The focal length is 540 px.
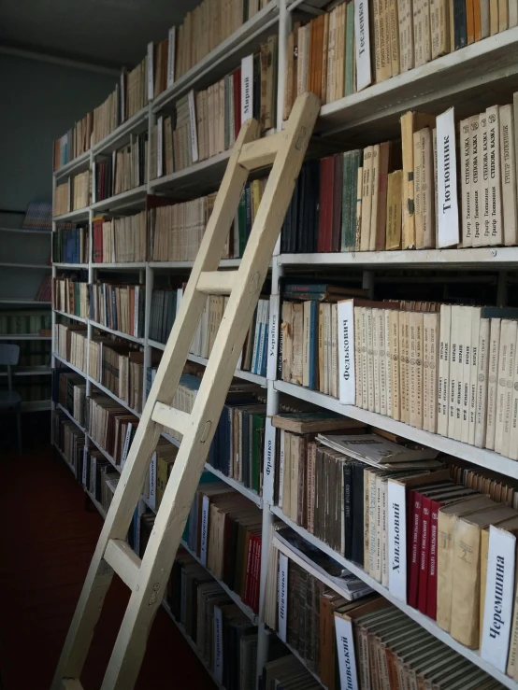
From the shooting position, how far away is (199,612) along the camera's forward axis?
2.01 meters

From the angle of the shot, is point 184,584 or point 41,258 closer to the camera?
point 184,584

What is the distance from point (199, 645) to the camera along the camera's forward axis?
6.56ft

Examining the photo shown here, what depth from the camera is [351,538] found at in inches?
48.9

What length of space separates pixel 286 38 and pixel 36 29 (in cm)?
346

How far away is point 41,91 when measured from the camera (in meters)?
4.60

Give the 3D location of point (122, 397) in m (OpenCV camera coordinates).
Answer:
(-0.71, 0.27, 2.82)

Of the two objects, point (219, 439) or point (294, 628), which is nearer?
point (294, 628)

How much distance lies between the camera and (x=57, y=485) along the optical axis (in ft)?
12.2

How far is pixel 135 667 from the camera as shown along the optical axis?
1252 mm

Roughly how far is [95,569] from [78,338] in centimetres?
246

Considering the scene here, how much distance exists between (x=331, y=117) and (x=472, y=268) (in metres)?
0.51

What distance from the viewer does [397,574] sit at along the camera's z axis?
1118 mm

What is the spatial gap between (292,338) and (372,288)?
355 millimetres

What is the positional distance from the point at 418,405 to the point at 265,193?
2.06 ft

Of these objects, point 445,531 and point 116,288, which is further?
point 116,288

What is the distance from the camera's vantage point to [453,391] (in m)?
1.01

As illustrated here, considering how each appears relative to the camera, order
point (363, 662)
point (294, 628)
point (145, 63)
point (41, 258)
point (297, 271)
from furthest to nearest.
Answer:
point (41, 258) > point (145, 63) > point (297, 271) > point (294, 628) > point (363, 662)

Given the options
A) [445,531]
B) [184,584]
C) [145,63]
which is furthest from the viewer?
[145,63]

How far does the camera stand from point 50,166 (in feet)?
15.5

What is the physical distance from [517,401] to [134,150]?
2.39 metres

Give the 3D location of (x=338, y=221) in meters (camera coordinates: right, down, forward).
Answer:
(0.19, -0.30, 1.32)

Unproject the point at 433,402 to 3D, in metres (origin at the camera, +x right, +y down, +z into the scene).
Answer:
(0.34, 0.11, 1.05)
